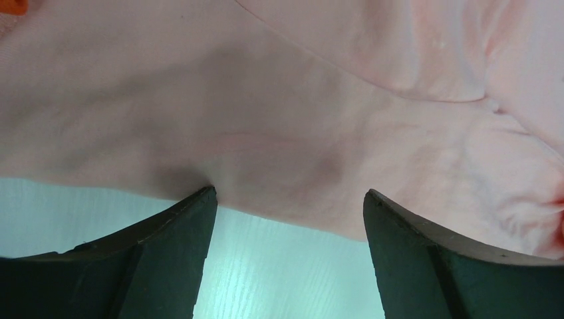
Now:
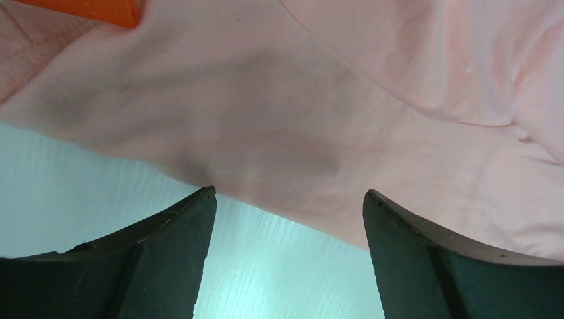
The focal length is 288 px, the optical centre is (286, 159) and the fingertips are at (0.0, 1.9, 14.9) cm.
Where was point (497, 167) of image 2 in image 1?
[475, 142]
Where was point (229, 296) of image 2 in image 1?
[218, 297]
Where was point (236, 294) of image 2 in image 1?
[225, 295]
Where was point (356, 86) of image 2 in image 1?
[323, 74]
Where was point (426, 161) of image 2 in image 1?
[406, 144]
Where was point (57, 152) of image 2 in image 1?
out of view
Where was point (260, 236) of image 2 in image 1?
[247, 237]
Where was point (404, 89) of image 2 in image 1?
[375, 72]
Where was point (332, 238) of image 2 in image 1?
[321, 235]
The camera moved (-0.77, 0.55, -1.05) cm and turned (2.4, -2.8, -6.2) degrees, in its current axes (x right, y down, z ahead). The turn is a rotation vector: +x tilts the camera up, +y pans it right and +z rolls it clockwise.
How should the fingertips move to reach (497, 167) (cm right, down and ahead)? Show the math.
In image 1: (475, 142)
Lens distortion: small
With the camera's turn undone = (475, 142) rotated by (-2.4, 2.8, 6.2) degrees = (496, 176)
Parallax in y = 176 - 167 = 9 px, too small to triangulate
Depth ≈ 21.9 cm
Right of the camera ≈ 16.3 cm
Down from the camera ≈ 0.6 cm
From the fingertips = (right, down, depth) - fingertips = (16.3, 0.6, 21.9) - (0.0, 1.9, 14.9) = (16.3, -1.3, 7.0) cm
Between the fingers? no
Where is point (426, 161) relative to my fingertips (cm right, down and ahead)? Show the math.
In image 1: (406, 144)
Lens distortion: small
With the camera's turn undone = (406, 144) rotated by (-2.4, 2.8, 6.2) degrees = (423, 170)
Parallax in y = 170 - 161 = 9 px, too small to triangulate
Depth ≈ 19.6 cm
Right of the camera = (x - centre x) × depth / focal length = (426 - 286) × 19.6 / 288 = 9.5 cm
Down from the camera = (y - centre y) × depth / focal length = (161 - 159) × 19.6 / 288 = 0.1 cm
From the fingertips = (right, down, depth) - fingertips = (9.5, 0.1, 19.6) - (0.0, 1.9, 14.9) = (9.5, -1.8, 4.7) cm
Between the fingers? no
